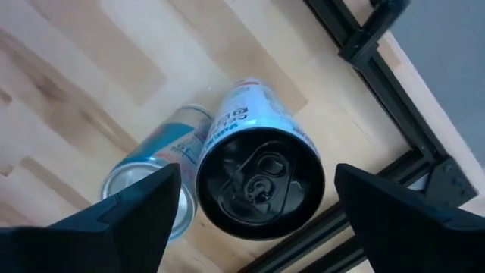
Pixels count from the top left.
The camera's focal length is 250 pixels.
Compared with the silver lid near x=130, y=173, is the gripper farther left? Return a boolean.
false
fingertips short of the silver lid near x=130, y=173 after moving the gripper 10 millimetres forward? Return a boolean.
true
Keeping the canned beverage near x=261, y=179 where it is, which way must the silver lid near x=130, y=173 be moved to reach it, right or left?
right
